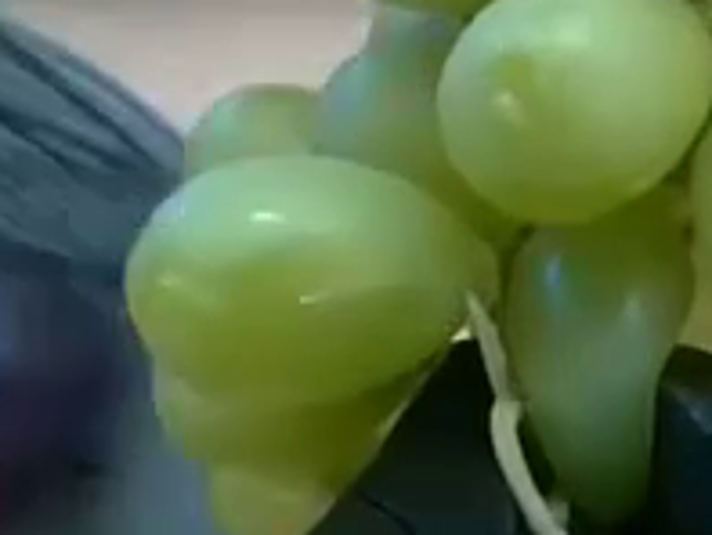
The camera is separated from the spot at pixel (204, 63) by 30.0 cm.
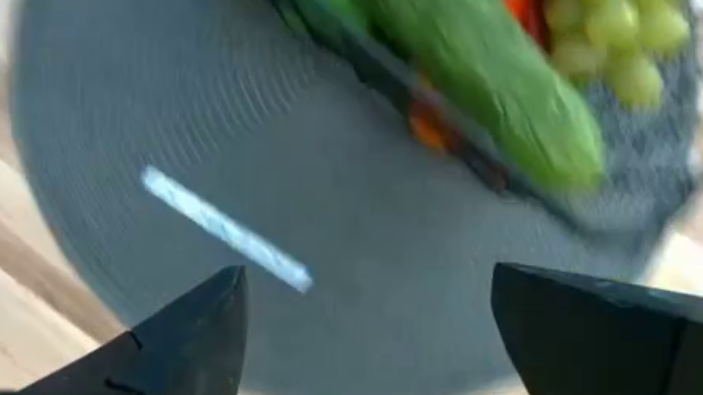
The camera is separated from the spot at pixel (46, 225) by 26.3 cm.
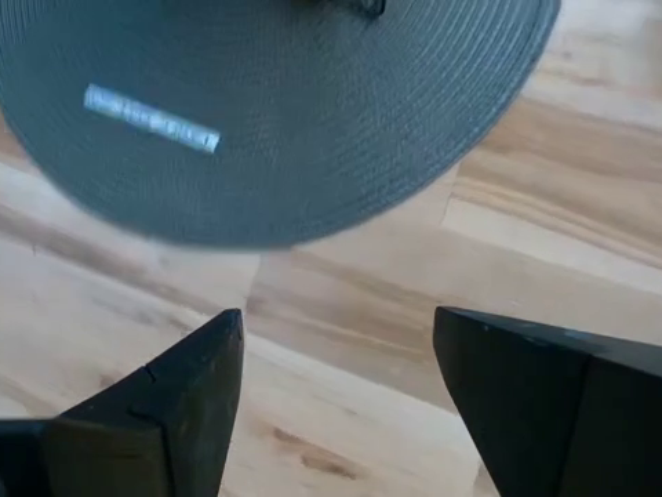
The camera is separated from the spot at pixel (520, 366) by 7.7 cm.
